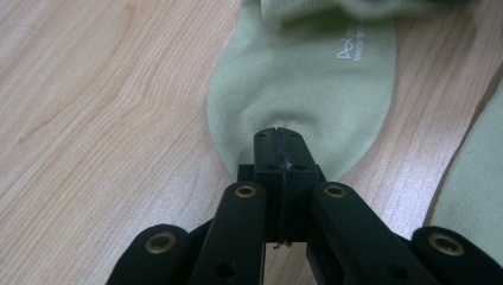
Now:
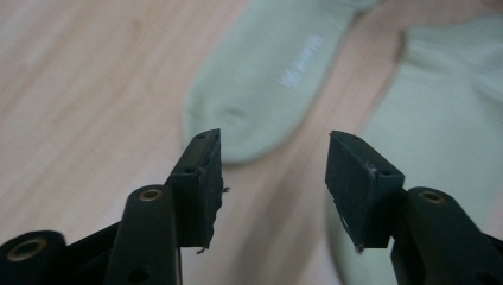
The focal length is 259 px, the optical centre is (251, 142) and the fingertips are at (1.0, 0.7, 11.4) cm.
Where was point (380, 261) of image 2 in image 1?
out of view
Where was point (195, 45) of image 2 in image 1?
[207, 33]
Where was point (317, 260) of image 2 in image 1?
out of view
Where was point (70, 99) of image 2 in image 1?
[43, 110]
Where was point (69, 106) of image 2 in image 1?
[41, 120]
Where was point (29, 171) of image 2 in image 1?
out of view
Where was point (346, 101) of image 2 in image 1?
[435, 108]
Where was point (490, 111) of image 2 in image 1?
out of view
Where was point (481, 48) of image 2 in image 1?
out of view
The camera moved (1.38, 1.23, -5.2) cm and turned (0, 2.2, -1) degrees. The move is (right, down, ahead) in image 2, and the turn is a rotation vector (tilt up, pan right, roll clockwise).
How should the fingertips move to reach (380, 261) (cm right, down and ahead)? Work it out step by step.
Same point in image 1: out of view, so can't triangulate
Depth ~ 13.6 cm
Right of the camera = (x - centre x) * depth / focal length = (380 - 251) * 13.6 / 259 = 6.8 cm
Down from the camera = (y - centre y) * depth / focal length = (261 - 142) * 13.6 / 259 = 6.2 cm
Offset = (right, down, depth) - fingertips = (6.8, 6.2, 13.6) - (1.0, 0.7, 11.4) = (5.8, 5.5, 2.2) cm
Between the fingers? no
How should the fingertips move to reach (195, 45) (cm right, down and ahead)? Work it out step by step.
Same point in image 1: (207, 33)
Lens distortion: small
Corrected for the turn = (207, 33) rotated by (0, -2.2, 1) degrees = (199, 31)
Disparity in y = 31 - 45 = -14 px
Pixels from centre = 31 - 142 = -111 px
Depth = (focal length * move down - pixels from centre * move ahead) / disparity = (259 * 1.23 - (-111) * (-5.2)) / (-14) = (318.57 - 577.2) / (-14) = -258.63 / (-14) = 18.5 cm
Right of the camera = (x - centre x) * depth / focal length = (195 - 251) * 18.5 / 259 = -4.0 cm
Down from the camera = (y - centre y) * depth / focal length = (45 - 142) * 18.5 / 259 = -6.9 cm
Offset = (right, down, depth) - fingertips = (-4.0, -6.9, 18.5) - (1.0, 0.7, 11.4) = (-5.0, -7.6, 7.1) cm
Between the fingers? no
